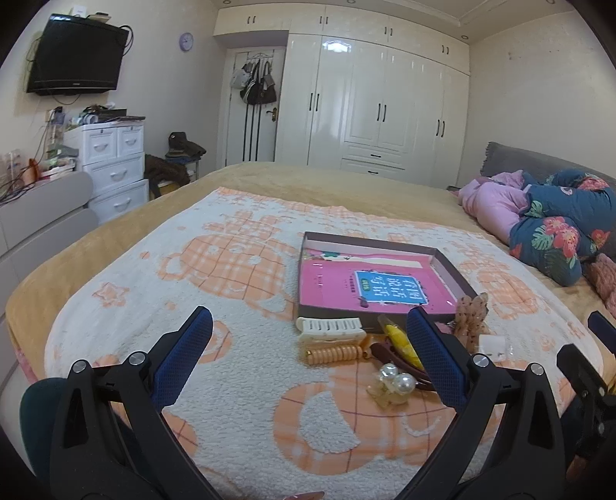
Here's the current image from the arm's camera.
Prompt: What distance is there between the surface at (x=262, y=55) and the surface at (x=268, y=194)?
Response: About 119.3 in

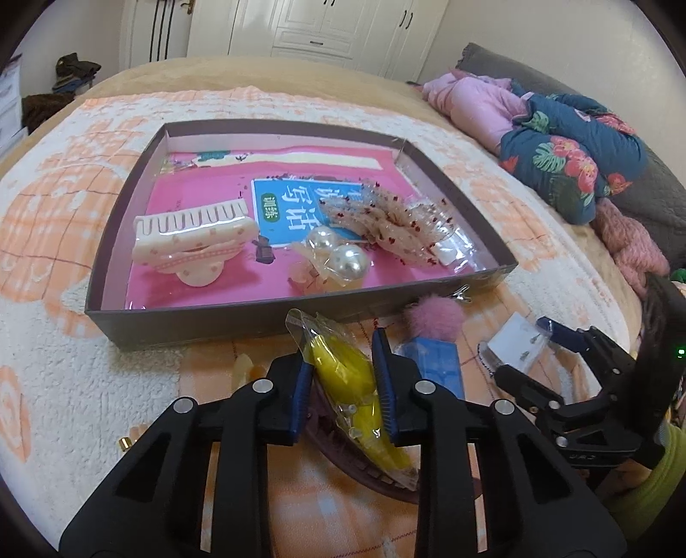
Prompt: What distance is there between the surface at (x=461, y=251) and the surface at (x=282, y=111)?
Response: About 13.7 in

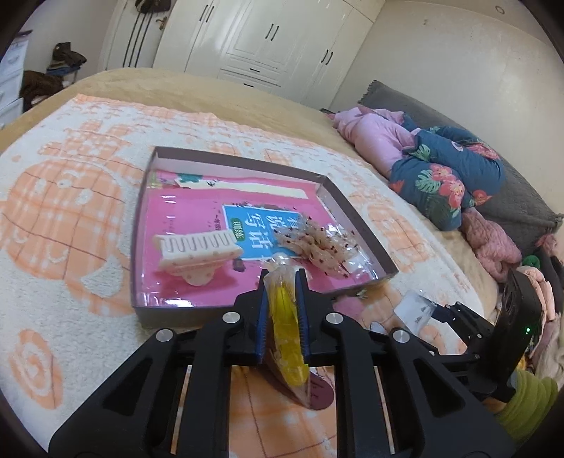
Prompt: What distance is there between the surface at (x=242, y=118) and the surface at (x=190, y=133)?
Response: About 11.0 in

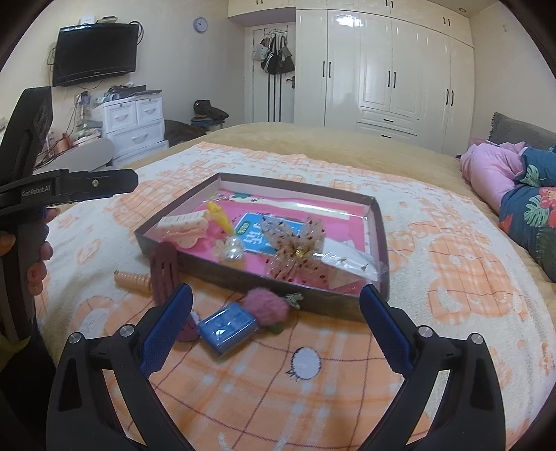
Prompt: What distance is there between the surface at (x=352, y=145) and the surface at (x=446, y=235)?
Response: About 29.6 in

